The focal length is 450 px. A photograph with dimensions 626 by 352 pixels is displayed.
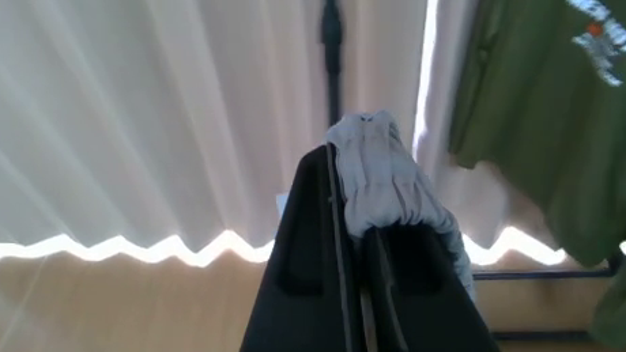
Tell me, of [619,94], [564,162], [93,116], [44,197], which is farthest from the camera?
[44,197]

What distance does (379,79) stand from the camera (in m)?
0.865

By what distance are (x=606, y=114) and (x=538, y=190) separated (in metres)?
0.250

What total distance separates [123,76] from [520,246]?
3.691ft

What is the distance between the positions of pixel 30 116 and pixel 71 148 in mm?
114

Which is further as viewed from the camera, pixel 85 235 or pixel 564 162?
pixel 85 235

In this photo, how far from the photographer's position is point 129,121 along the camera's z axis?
0.952 m

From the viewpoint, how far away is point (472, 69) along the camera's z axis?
2.625ft

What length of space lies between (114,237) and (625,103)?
1.328 meters

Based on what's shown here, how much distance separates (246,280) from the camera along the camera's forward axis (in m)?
1.285

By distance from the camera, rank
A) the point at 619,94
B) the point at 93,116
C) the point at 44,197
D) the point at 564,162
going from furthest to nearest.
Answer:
the point at 44,197
the point at 93,116
the point at 564,162
the point at 619,94

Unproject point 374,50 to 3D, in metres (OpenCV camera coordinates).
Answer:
(0.114, -0.235, 0.823)

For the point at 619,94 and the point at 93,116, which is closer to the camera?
the point at 619,94

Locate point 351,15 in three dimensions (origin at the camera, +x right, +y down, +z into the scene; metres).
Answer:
(0.067, -0.283, 0.772)

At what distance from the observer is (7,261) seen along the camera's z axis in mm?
1398

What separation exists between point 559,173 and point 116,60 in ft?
2.778

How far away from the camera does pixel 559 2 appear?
619 millimetres

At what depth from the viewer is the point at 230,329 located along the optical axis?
1.190 m

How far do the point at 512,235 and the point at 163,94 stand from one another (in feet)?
3.293

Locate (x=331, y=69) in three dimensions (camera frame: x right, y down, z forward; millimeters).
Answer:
(25, -149, 616)

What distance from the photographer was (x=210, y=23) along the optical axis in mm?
764

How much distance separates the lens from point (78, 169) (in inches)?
43.37

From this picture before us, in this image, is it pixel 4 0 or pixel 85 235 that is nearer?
pixel 4 0
